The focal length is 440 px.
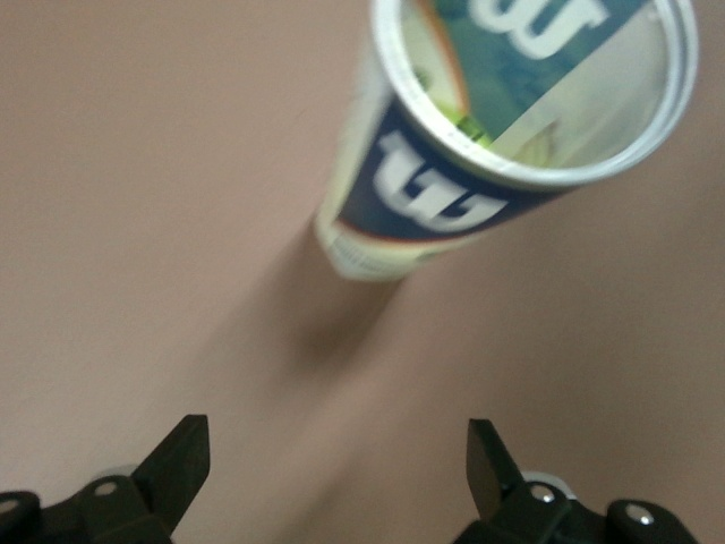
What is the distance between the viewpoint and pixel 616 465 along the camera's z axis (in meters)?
0.303

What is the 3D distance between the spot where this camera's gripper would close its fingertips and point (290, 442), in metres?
0.114

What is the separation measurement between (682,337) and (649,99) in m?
0.277

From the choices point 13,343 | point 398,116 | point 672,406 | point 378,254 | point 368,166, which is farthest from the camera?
point 672,406

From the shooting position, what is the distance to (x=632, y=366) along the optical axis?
1.029 ft

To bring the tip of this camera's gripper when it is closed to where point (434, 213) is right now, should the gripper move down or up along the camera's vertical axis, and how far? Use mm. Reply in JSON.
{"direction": "up", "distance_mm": 82}

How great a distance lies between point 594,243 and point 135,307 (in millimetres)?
312

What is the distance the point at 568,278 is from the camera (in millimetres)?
312

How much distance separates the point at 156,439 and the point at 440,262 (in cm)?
20.5

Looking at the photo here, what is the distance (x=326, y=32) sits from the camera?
0.988 feet

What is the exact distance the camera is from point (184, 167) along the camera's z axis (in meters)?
0.274

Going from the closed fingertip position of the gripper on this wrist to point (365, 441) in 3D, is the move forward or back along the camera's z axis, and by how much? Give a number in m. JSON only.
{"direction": "forward", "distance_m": 0.110}

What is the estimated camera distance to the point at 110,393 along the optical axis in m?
0.251

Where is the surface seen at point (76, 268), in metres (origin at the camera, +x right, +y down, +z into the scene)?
(-0.170, -0.005, 0.256)

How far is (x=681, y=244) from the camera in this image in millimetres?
332

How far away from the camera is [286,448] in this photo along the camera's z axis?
0.265m

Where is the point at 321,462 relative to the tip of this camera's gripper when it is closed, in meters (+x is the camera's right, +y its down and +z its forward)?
(-0.017, 0.052, 0.103)

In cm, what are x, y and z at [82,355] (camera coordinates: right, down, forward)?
(-16.3, 4.5, 25.0)

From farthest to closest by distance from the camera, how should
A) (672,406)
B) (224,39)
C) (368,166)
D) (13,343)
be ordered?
(672,406) → (224,39) → (13,343) → (368,166)

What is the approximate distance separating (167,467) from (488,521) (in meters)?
0.085

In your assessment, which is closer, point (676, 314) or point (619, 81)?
point (619, 81)

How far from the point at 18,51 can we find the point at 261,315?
0.709 ft

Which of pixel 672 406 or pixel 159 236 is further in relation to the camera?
pixel 672 406

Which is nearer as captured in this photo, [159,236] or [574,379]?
[159,236]

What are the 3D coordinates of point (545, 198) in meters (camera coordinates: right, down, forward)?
(0.050, -0.022, 0.122)

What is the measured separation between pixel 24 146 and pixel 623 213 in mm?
403

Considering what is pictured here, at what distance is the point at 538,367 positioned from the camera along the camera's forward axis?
0.985 feet
